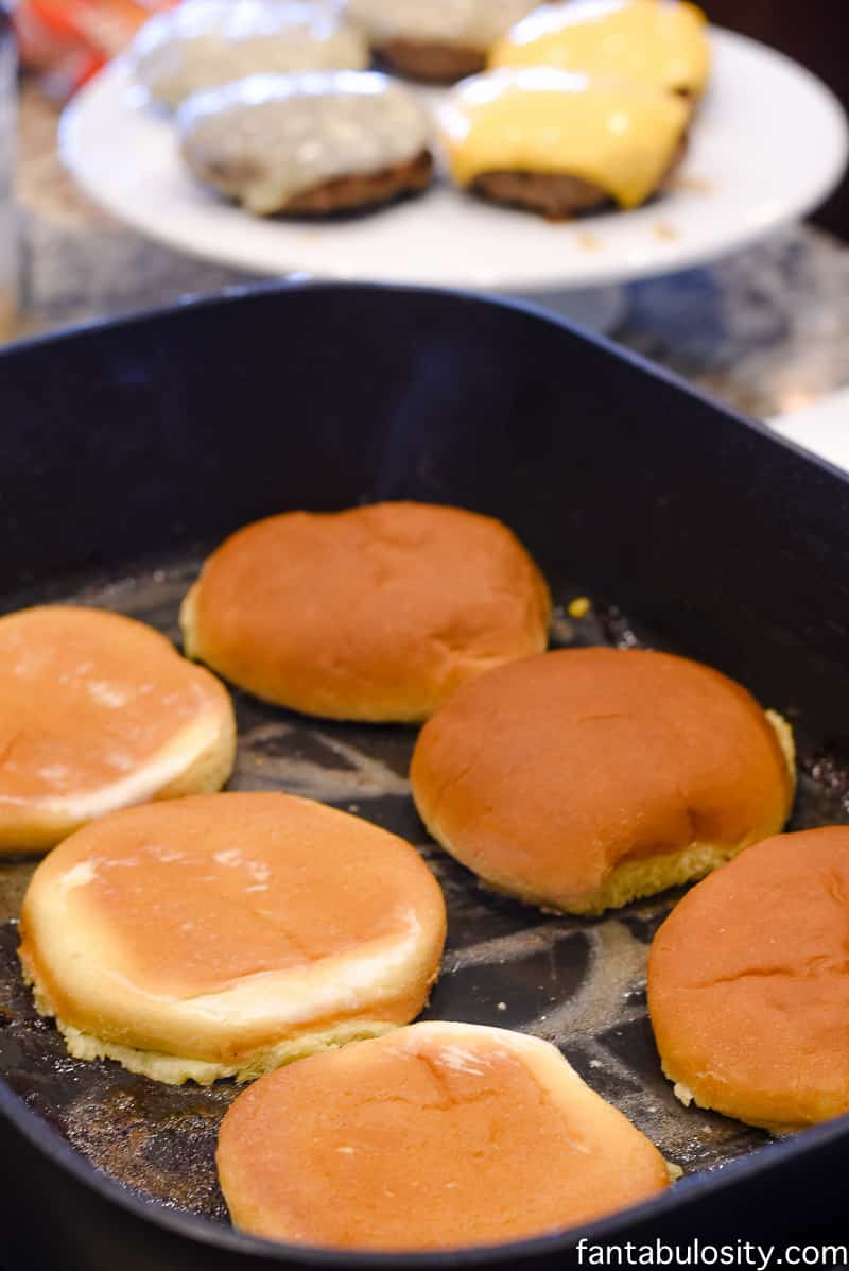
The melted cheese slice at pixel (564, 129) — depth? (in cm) 85.5 cm
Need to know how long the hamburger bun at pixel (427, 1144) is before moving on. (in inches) 4.1 in
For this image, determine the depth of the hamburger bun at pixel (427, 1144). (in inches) 21.2 in
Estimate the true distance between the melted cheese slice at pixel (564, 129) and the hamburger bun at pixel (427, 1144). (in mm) 450 mm
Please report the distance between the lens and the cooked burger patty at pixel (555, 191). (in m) 0.854 m
